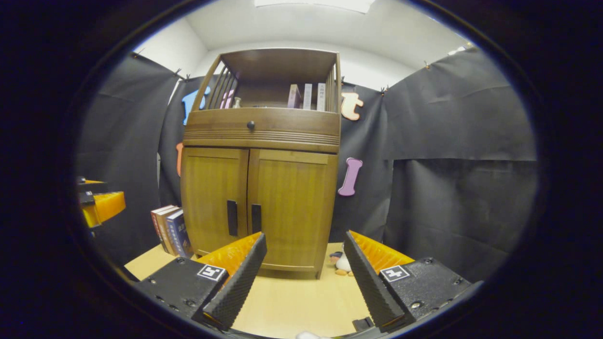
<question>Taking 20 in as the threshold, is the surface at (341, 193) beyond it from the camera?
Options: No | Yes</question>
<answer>Yes</answer>
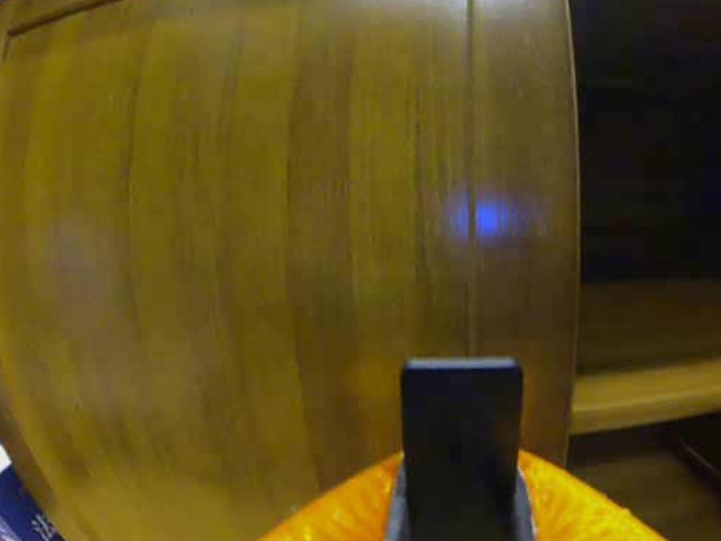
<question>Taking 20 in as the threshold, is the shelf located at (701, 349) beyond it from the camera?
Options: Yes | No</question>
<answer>No</answer>
